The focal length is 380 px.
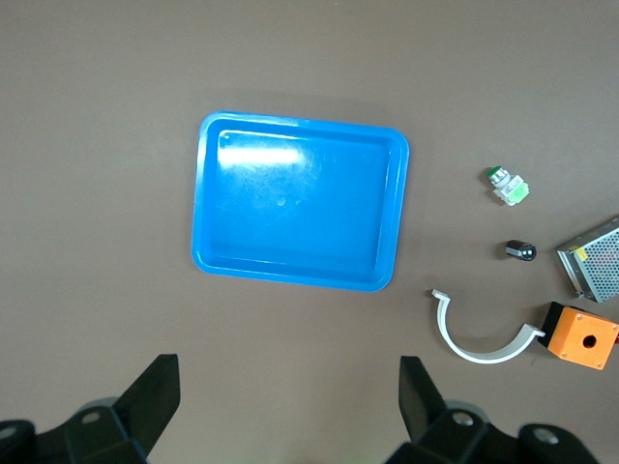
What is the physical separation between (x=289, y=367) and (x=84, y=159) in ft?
1.652

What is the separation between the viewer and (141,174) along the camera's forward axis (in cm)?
63.1

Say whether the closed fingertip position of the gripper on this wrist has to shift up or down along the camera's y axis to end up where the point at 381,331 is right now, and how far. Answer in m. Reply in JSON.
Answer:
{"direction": "down", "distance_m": 0.104}

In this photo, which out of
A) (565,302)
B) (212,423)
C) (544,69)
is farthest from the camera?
(212,423)

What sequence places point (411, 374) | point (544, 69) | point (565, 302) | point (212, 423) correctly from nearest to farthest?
point (411, 374), point (544, 69), point (565, 302), point (212, 423)

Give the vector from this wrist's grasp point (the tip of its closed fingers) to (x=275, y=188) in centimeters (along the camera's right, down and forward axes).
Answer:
(-5.2, -14.3, 46.3)

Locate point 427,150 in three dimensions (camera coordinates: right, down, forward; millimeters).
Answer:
(189, -140, 612)

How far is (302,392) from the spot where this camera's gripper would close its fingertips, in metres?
0.556

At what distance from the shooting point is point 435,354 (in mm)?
657

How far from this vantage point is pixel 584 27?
57.8cm

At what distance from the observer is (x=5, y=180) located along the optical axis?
0.638 m

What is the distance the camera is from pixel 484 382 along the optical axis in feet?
2.170

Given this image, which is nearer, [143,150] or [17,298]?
[143,150]

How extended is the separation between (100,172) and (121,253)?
0.143 meters

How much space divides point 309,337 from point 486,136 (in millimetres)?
450

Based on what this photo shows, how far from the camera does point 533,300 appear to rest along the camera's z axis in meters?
0.640

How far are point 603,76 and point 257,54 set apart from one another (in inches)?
21.56

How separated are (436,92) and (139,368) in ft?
2.305

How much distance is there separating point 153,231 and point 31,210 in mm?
217

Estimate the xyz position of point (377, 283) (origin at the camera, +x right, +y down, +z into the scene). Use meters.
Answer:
(0.107, 0.078, 0.618)

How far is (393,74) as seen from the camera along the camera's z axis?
0.597 meters

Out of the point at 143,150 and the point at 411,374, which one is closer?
the point at 411,374

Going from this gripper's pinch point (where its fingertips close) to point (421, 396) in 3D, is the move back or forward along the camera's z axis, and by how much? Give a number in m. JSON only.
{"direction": "back", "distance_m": 0.046}

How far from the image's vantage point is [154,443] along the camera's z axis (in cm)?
12.9

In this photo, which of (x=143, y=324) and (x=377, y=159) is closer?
(x=377, y=159)

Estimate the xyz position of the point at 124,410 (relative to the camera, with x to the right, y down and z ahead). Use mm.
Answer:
(-58, 54, 114)

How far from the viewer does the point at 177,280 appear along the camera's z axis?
65.3 centimetres
